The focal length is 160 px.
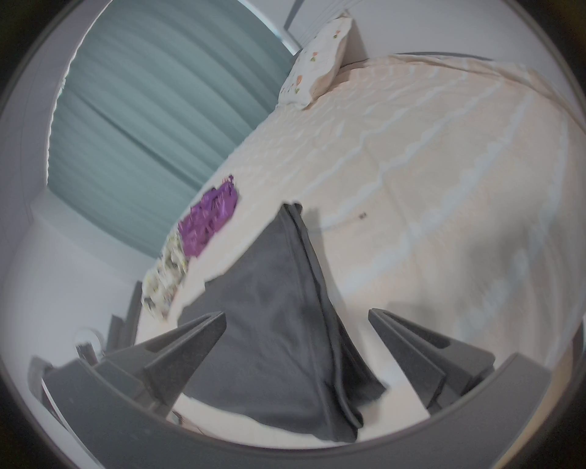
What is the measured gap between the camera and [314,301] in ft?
0.432

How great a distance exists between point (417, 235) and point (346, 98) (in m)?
0.412

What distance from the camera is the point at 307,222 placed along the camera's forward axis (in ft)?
0.657

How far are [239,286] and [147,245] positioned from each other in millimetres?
2823

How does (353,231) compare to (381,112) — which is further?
(381,112)

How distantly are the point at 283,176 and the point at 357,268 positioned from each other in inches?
9.40

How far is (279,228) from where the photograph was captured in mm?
209

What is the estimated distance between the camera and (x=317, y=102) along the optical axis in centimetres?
44.4

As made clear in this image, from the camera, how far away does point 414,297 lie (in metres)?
0.090

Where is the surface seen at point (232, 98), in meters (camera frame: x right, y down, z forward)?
(-0.526, -1.197, 1.069)

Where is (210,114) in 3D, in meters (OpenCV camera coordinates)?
(-0.748, -1.085, 1.118)

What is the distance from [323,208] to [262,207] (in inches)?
5.66

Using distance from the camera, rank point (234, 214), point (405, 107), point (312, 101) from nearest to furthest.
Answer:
point (405, 107) < point (234, 214) < point (312, 101)

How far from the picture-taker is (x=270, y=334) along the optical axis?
5.73 inches

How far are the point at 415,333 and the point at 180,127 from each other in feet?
6.089

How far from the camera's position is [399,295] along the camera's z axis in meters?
0.098

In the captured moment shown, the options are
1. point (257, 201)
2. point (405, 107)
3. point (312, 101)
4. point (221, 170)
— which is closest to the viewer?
point (405, 107)

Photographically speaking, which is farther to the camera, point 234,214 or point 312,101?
point 312,101

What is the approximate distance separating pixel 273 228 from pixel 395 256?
153mm

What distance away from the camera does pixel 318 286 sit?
0.465 feet

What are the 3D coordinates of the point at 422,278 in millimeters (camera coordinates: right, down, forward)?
(94, 31, 92)

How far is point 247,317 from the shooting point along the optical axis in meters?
0.174
